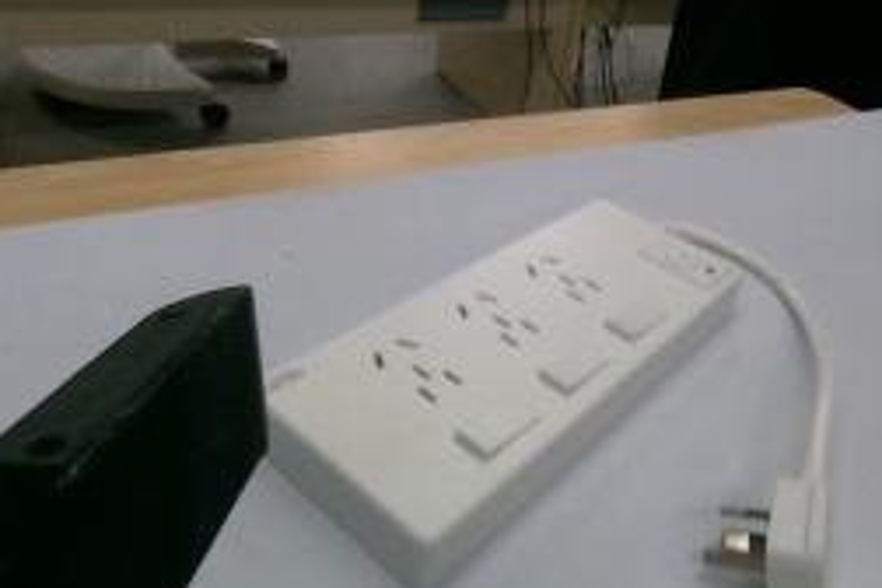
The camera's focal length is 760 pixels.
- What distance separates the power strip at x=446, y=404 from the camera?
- 25.7 cm
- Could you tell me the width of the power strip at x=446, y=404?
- 8.8 cm
